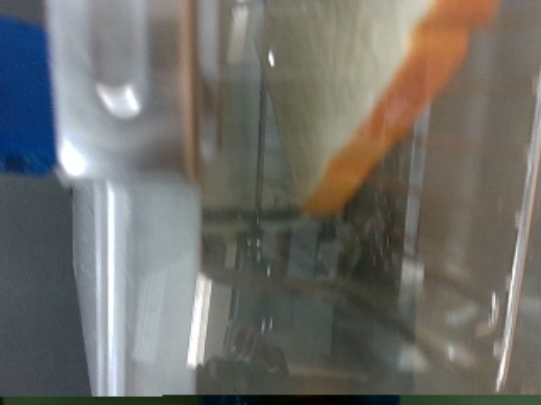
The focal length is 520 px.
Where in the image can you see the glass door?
[338, 253]

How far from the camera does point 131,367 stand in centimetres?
13.5

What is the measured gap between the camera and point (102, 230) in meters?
0.134

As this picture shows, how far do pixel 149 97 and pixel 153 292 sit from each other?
70mm

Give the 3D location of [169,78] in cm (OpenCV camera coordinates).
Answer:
(-1.6, -1.8, 7.5)

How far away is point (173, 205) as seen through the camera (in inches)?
5.05

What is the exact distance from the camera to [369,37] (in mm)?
178

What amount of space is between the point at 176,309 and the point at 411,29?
4.23 inches

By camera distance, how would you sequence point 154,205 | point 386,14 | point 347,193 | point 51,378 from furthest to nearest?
point 51,378 → point 347,193 → point 386,14 → point 154,205

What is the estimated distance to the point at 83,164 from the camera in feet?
0.252

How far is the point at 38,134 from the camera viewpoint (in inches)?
7.57

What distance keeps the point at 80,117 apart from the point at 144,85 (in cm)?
1.0

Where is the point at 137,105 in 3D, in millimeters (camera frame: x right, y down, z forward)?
(-21, -14, 75)

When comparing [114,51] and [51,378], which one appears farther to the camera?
[51,378]

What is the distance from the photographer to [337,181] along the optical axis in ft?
0.711

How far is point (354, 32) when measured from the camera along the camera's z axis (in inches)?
7.34

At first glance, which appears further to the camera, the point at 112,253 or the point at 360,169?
the point at 360,169
